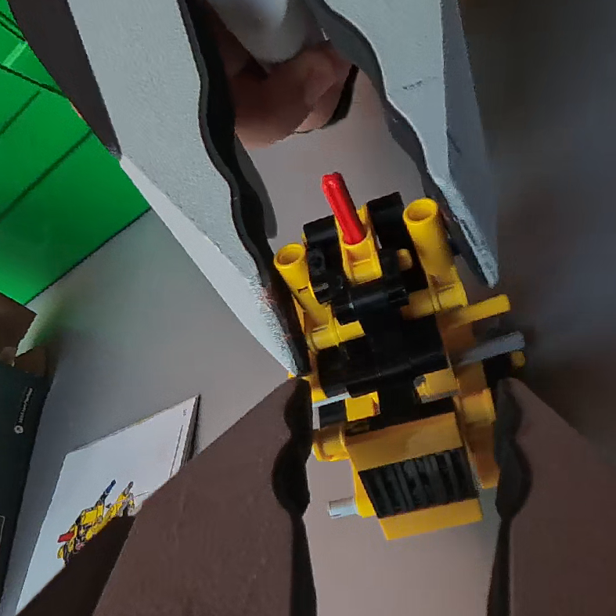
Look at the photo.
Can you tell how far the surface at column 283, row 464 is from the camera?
0.103 metres
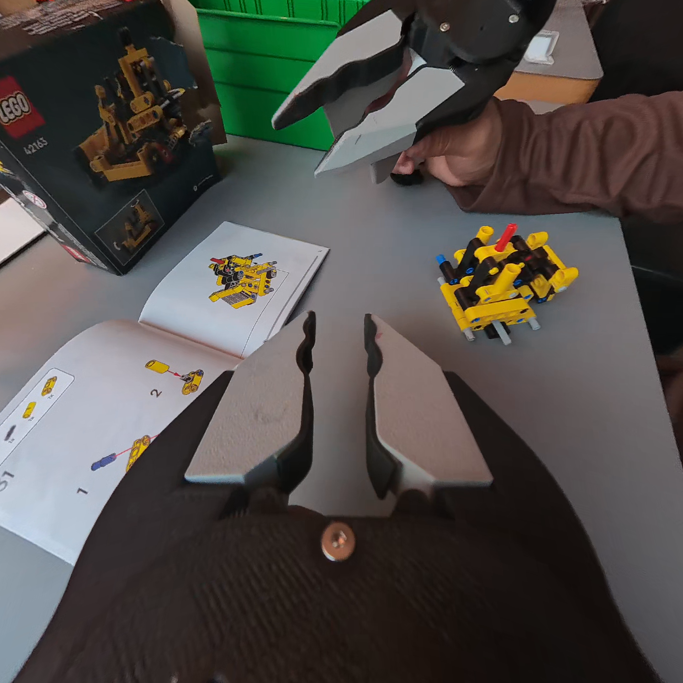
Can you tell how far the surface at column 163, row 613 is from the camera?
0.042 metres
